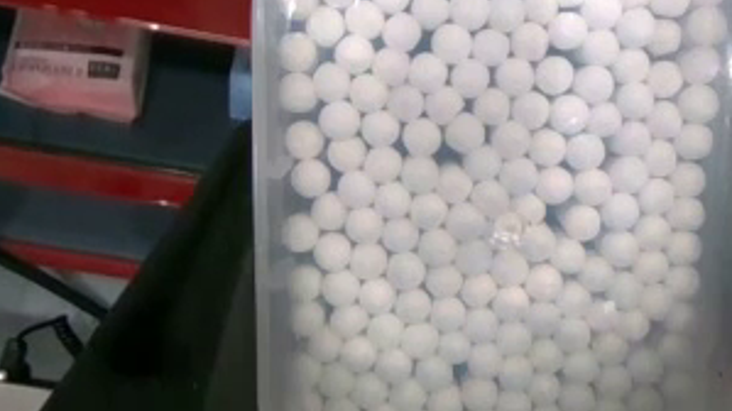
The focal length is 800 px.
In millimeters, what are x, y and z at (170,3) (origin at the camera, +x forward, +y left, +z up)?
(350, 85, 86)

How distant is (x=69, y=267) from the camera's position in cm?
125.6

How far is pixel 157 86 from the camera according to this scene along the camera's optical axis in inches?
29.48

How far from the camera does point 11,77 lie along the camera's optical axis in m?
0.721

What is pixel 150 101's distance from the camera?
29.38 inches

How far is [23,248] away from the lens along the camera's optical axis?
1.226 metres

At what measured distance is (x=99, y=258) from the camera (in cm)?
121.3

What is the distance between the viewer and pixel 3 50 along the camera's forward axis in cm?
74.7

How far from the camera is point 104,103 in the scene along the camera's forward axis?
2.371ft

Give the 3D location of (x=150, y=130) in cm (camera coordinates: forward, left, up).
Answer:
(74.2, 19.5, 6.7)

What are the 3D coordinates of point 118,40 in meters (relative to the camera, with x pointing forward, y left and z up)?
(0.720, 0.218, 0.145)

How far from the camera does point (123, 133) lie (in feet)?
2.430
